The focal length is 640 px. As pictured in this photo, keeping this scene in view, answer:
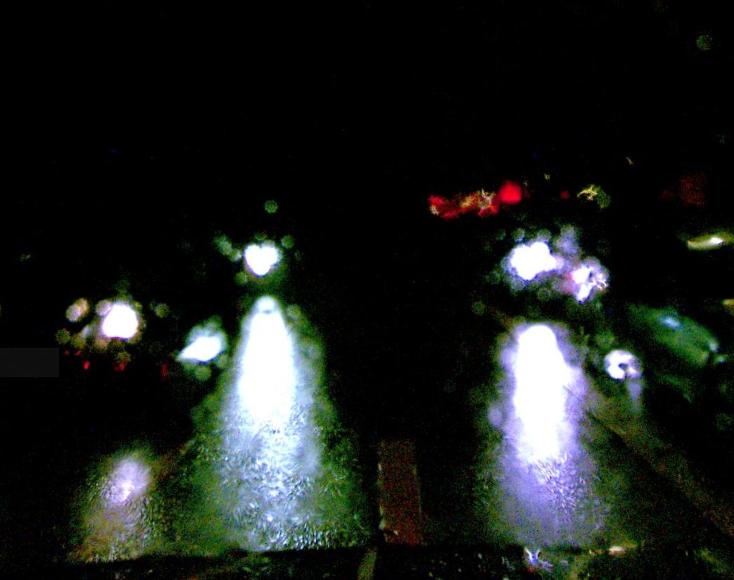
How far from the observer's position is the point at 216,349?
8.76m

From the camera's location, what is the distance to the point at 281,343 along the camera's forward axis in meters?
8.92

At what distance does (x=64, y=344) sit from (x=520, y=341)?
556 centimetres

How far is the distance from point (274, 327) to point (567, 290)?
467 centimetres

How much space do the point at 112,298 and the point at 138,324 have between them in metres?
0.45

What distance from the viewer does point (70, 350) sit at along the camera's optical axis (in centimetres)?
541

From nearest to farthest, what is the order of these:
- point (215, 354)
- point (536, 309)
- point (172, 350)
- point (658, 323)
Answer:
point (658, 323) < point (172, 350) < point (215, 354) < point (536, 309)

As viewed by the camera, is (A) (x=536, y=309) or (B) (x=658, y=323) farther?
(A) (x=536, y=309)

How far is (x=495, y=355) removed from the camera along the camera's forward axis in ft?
25.9

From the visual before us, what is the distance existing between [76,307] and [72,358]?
17.5 inches

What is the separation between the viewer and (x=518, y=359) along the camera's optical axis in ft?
24.9

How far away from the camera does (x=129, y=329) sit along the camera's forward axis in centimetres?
572

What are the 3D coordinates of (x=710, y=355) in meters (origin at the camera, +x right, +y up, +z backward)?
(2.19, -0.41, -4.14)

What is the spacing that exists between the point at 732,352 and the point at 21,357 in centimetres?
520

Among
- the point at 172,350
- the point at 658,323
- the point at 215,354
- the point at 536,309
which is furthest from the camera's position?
the point at 536,309

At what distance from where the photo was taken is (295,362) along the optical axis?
7.83 meters

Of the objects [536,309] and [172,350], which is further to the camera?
[536,309]

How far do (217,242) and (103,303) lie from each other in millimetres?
2993

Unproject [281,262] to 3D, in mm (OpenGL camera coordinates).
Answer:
(-1999, 665, -14779)

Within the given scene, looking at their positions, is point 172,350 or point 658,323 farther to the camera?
point 172,350

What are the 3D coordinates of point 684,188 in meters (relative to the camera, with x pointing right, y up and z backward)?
(15.62, 4.98, -31.08)

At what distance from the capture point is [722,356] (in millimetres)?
3993

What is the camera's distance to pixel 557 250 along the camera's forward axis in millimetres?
10518
